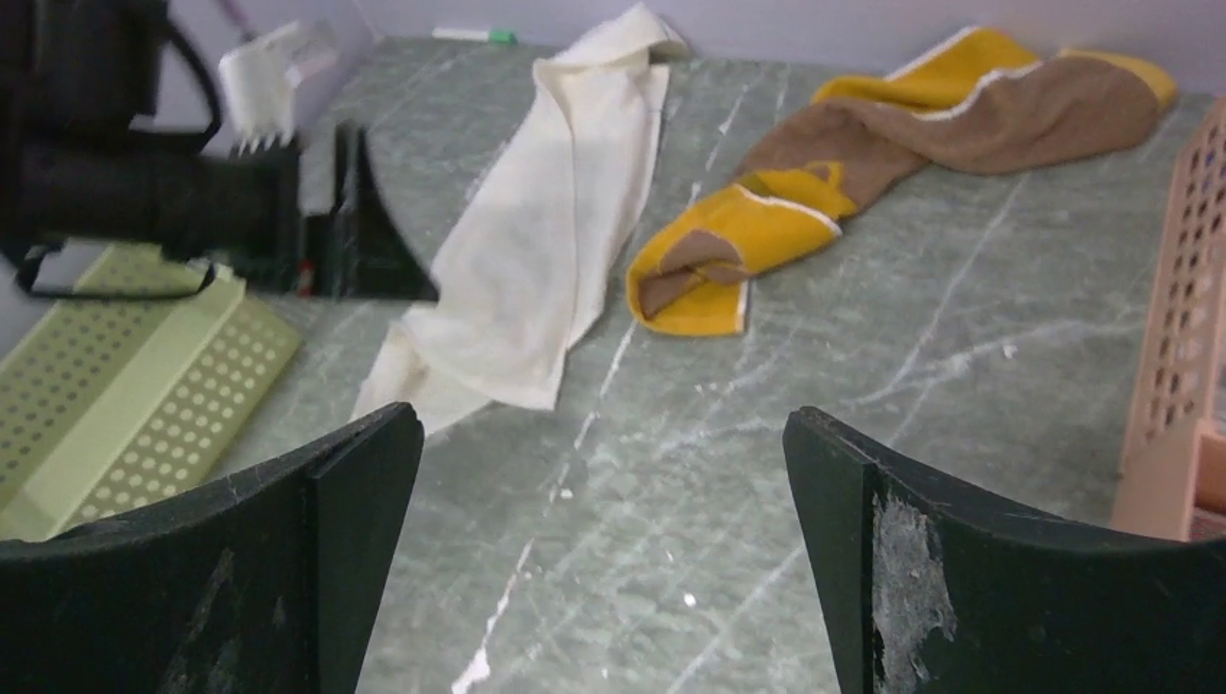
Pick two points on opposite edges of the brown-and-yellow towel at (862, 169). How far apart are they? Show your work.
True size ~ 39.4 cm
Edges: (628, 280), (1109, 53)
Size in pixels = sqrt((1109 - 628)**2 + (280 - 53)**2) = 532 px
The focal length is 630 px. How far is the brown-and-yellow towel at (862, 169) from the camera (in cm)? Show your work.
Distance from the camera = focal length * true size / size in pixels = 630 * 39.4 / 532 = 46.7 cm
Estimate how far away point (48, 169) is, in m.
0.275
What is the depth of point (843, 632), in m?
0.109
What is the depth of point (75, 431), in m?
0.608
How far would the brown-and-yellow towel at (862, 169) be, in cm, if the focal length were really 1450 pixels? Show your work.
Distance from the camera = focal length * true size / size in pixels = 1450 * 39.4 / 532 = 107.4 cm
